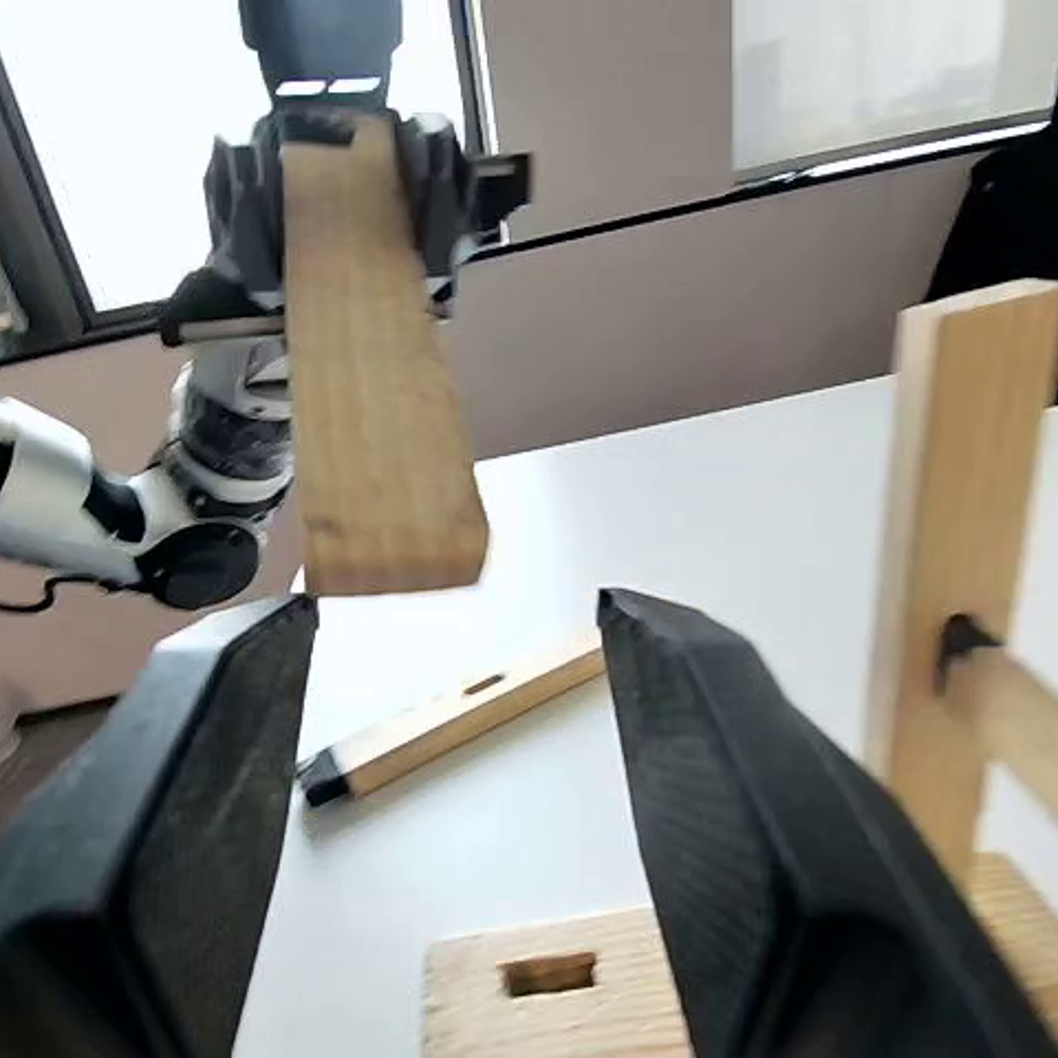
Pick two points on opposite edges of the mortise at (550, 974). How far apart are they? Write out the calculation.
Physical span ≈ 3.4 cm
Opposite edges: (502, 980), (592, 970)
Span in the image = √((592 − 502)² + (980 − 970)²) = 91 px
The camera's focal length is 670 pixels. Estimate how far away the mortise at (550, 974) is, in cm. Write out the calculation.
Distance from the camera = focal length × physical span ÷ span in the image = 670 × 3.4 ÷ 91 = 25.0 cm
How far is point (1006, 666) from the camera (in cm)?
18.8
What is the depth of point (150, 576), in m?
0.399
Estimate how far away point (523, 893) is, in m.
0.312
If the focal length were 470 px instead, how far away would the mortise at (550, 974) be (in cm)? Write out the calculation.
Distance from the camera = focal length × physical span ÷ span in the image = 470 × 3.4 ÷ 91 = 17.6 cm
